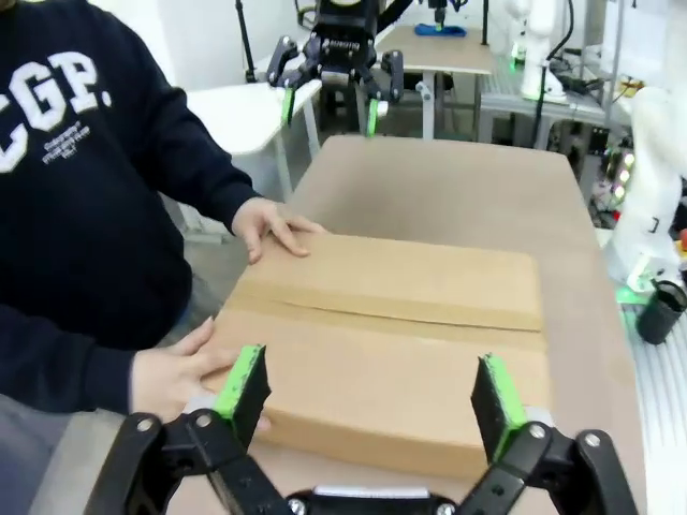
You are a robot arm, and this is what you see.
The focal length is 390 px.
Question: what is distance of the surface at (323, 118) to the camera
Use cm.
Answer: 283.8 cm

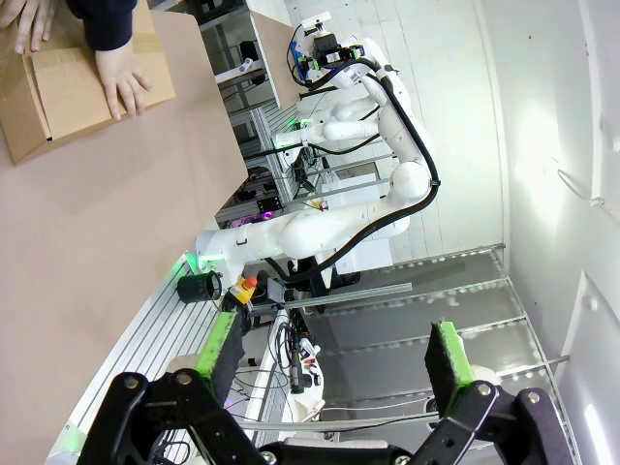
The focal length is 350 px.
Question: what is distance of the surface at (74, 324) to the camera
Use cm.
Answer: 44.1 cm

